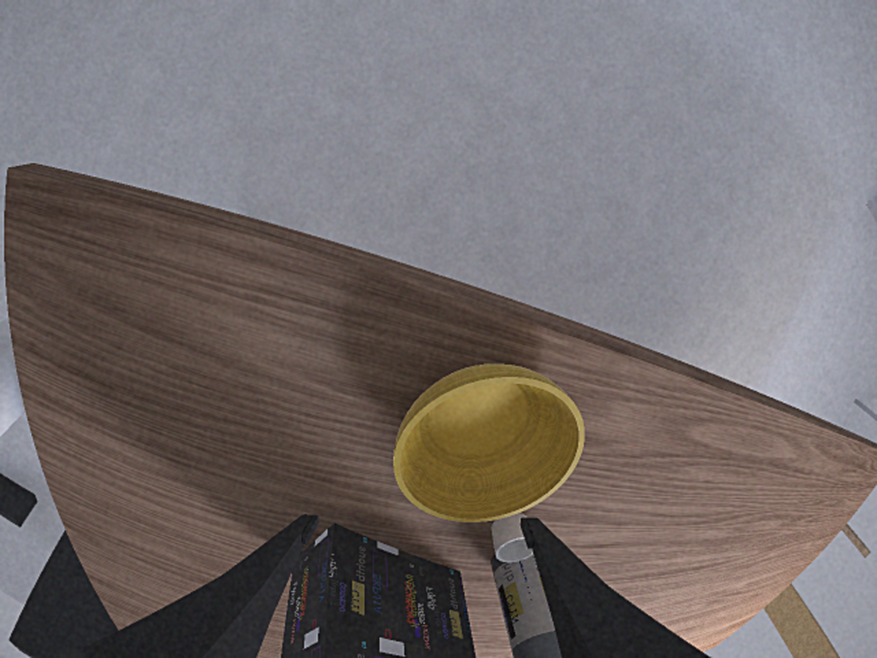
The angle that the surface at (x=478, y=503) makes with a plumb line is 13°.
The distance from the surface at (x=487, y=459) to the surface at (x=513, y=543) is 10.0 cm.
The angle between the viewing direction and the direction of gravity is 25°.
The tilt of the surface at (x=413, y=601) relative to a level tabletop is 90°.
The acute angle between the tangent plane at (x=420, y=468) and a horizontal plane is 63°.
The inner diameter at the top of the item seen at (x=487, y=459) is 9.4 cm.
